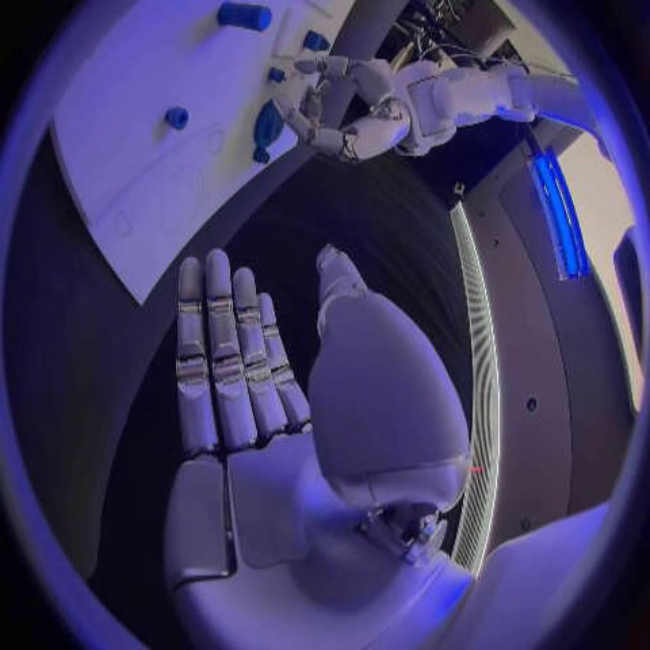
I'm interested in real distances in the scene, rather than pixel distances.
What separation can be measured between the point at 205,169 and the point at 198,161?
1.7cm

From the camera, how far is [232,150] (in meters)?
0.172

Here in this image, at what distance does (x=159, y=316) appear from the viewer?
0.204 m

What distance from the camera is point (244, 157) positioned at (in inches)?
8.07

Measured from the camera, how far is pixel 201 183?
0.514 feet

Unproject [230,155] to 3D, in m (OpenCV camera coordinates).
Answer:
(-0.113, -0.169, 0.175)

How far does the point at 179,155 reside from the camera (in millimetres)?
106

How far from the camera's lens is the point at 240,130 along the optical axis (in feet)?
0.526

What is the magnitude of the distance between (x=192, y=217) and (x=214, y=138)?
0.080 meters

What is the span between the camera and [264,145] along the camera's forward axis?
0.211m

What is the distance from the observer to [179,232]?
0.163 meters

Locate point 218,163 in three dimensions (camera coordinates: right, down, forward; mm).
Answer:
(-120, -152, 164)

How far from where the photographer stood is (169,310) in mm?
227

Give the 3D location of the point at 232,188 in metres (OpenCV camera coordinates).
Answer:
(-0.132, -0.161, 0.225)
